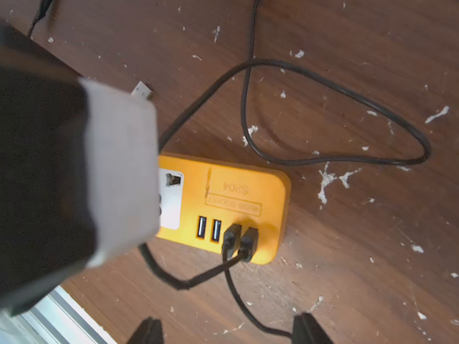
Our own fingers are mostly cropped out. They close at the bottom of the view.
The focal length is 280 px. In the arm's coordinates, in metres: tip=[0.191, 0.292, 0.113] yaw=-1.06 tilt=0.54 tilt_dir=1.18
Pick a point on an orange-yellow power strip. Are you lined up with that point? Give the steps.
Orange-yellow power strip: at (212, 194)
Spot straight below the gripper: (254, 265)
Error right in the image ≈ -0.025 m
Error up in the image ≈ 0.037 m
Image right, in the arm's axes = (cos(yaw), sin(yaw)) = (cos(-1.06), sin(-1.06)) = (0.489, -0.872)
Image up, in the arm's axes = (-sin(yaw), cos(yaw)) = (0.872, 0.489)
Move = error right × image right + error up × image up = -0.025 × (0.489, -0.872) + 0.037 × (0.872, 0.489) = (0.020, 0.040) m
New position = tip + move = (0.191, 0.292) + (0.020, 0.040) = (0.211, 0.332) m
Length of the move = √(0.020² + 0.040²) = 0.045 m
Lined up (within 0.02 m)? 0.045 ≥ 0.02, so no
